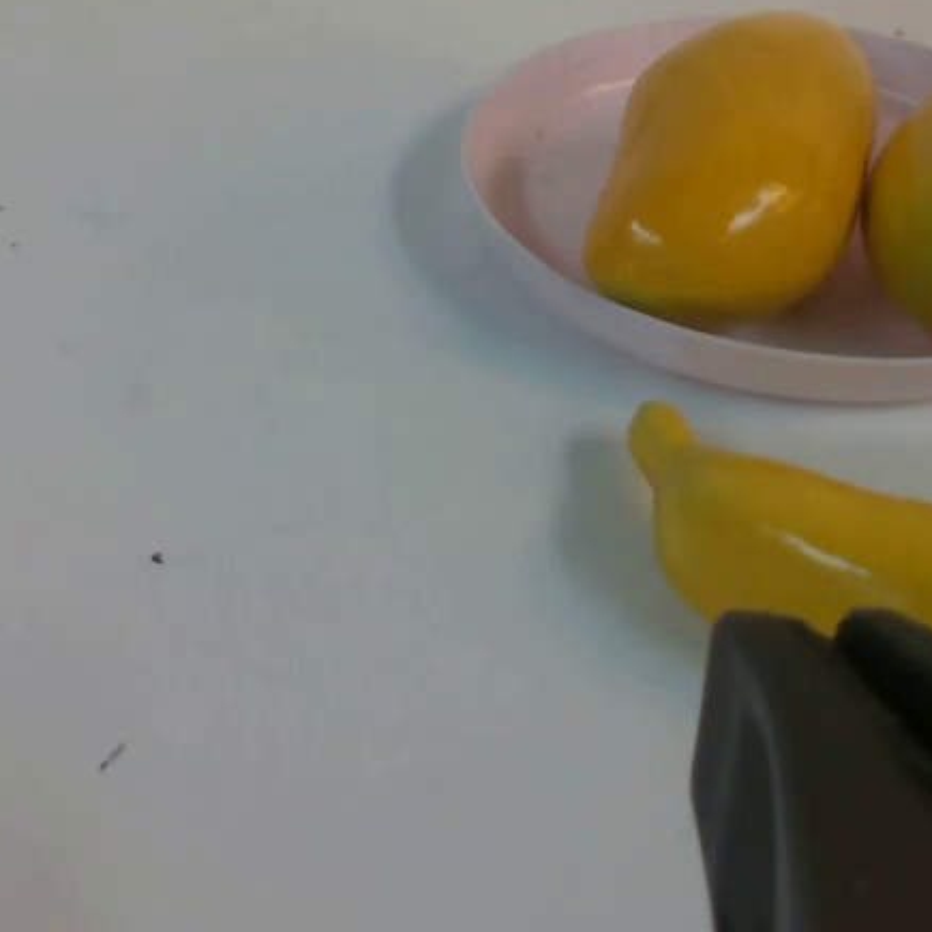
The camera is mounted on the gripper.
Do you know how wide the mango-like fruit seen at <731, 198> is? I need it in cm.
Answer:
6.0 cm
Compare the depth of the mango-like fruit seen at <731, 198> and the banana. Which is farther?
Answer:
the mango-like fruit
